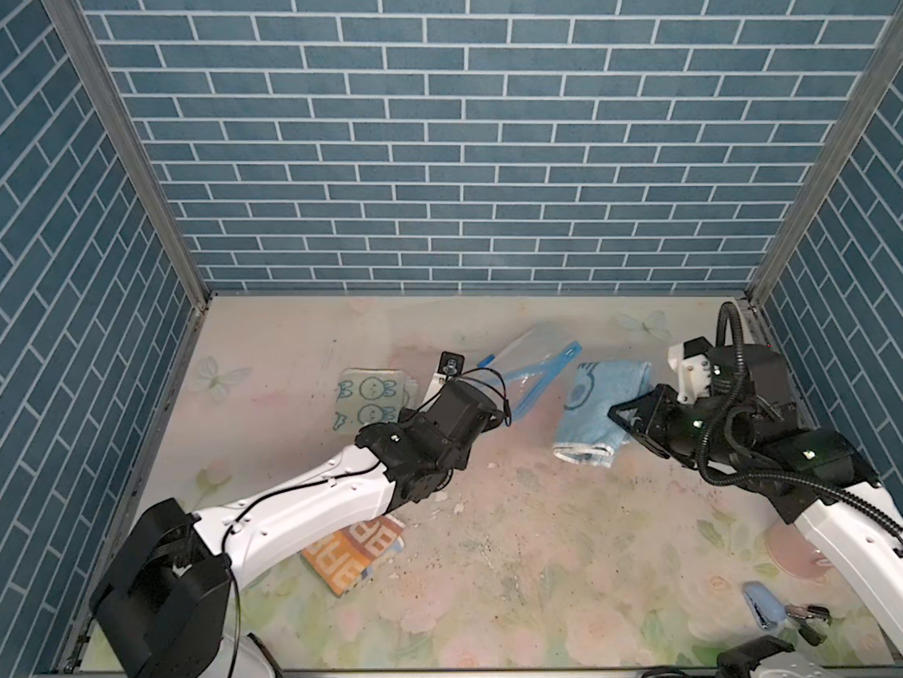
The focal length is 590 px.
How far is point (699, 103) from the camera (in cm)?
95.2
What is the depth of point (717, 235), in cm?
116.1
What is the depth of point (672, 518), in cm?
92.7
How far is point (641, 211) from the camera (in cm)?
111.5
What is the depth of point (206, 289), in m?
1.258
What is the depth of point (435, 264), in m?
1.215
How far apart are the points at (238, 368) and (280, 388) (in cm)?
10.1
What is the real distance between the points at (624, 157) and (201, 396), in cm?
87.5
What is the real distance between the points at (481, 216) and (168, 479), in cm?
72.0
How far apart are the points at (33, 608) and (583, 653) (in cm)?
74.0
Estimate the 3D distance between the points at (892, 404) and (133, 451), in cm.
125.0
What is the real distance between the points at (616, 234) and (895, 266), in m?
0.453
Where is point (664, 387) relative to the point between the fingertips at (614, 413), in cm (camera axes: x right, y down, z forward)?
2.9, -4.0, -10.1
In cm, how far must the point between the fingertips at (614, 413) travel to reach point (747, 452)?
21.8
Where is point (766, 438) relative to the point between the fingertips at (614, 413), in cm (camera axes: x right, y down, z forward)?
9.2, 0.1, -19.9
